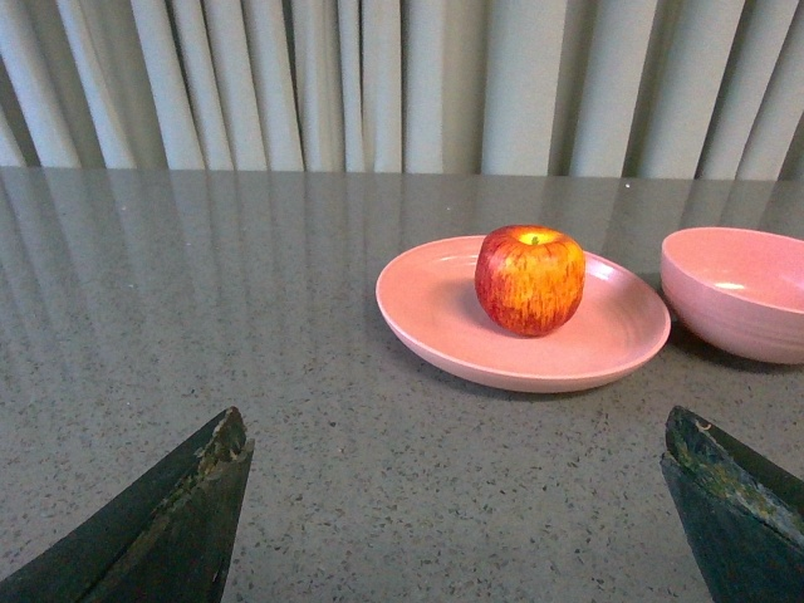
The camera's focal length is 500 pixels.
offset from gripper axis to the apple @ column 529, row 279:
right: 6.8 centimetres, then down: 6.6 centimetres
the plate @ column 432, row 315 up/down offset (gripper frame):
down: 11.4 centimetres
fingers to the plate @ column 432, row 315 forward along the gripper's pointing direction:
23.1 centimetres
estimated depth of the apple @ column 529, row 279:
30.2 centimetres
